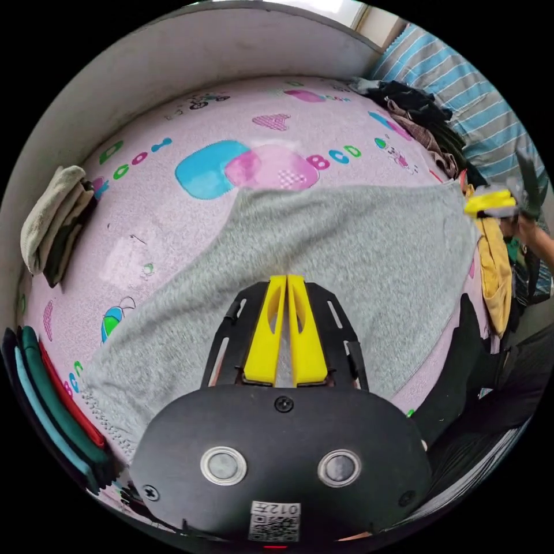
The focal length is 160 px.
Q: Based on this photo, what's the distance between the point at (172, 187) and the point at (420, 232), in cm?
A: 51 cm
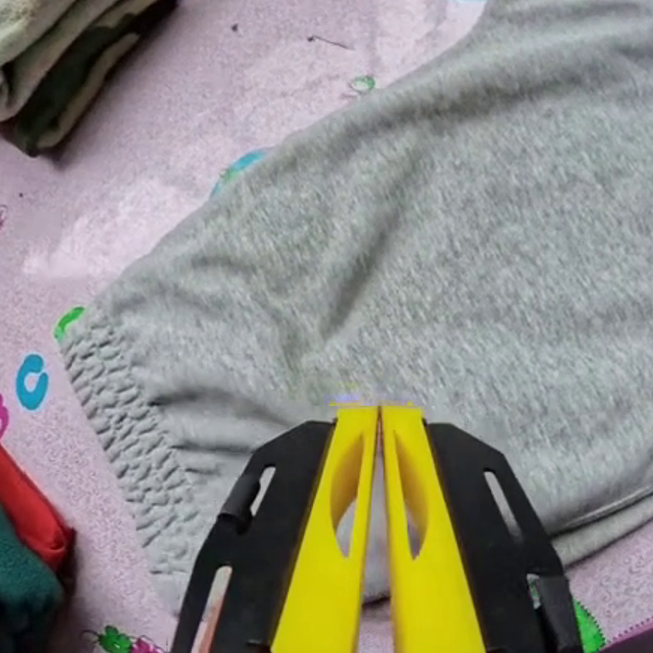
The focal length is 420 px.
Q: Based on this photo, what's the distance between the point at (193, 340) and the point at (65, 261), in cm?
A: 17 cm
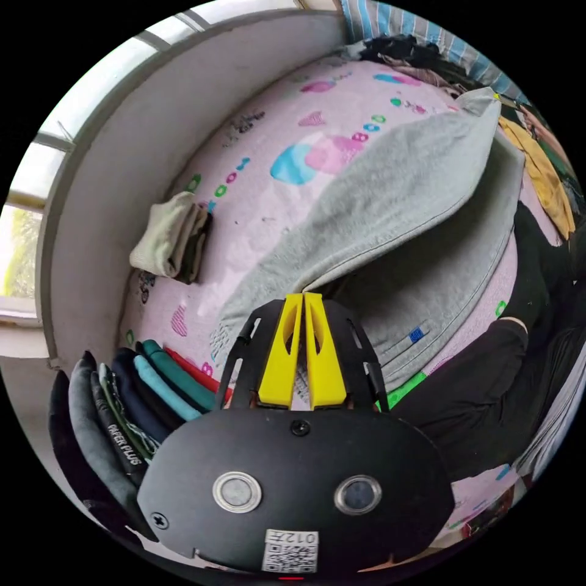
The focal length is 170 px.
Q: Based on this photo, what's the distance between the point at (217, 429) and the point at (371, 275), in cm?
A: 31 cm
